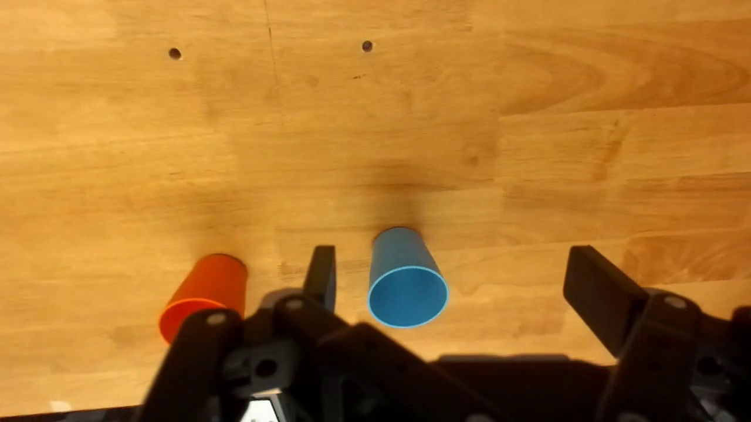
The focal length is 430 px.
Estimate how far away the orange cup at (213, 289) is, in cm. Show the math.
Actual size ≈ 9.1 cm
Opposite edges: (165, 308), (248, 276)
Apparent size = √((248 - 165)² + (308 - 276)²) = 89 px
Distance from the camera = focal length × actual size / apparent size = 430 × 9.1 / 89 = 44.0 cm
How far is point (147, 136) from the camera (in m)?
0.394
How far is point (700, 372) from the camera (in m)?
0.113
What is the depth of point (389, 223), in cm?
46.0
